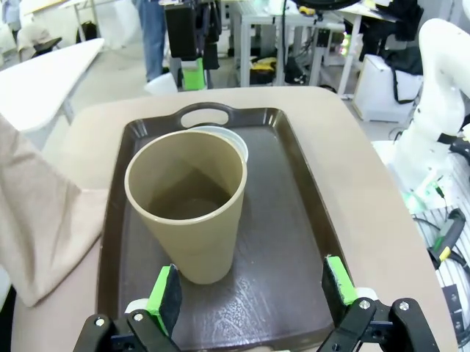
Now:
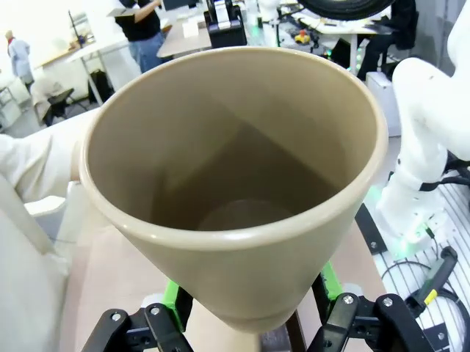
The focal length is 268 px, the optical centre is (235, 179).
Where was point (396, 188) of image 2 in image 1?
[412, 138]
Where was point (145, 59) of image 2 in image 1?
[143, 7]
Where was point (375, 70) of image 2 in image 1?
[374, 52]
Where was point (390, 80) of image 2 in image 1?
[388, 64]
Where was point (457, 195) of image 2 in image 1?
[459, 167]
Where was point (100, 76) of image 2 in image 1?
[91, 27]
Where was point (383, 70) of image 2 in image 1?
[382, 55]
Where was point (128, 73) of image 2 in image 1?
[119, 27]
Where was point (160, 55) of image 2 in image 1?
[162, 1]
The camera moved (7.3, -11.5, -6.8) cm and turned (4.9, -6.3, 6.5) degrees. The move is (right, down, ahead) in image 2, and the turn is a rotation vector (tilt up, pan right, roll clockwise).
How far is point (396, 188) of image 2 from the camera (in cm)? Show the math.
In image 1: (412, 138)
Lens distortion: too large to triangulate
Depth by eye ≈ 53.6 cm
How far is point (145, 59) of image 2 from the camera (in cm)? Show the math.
In image 1: (143, 7)
Lens distortion: too large to triangulate
Depth by eye ≈ 174.1 cm
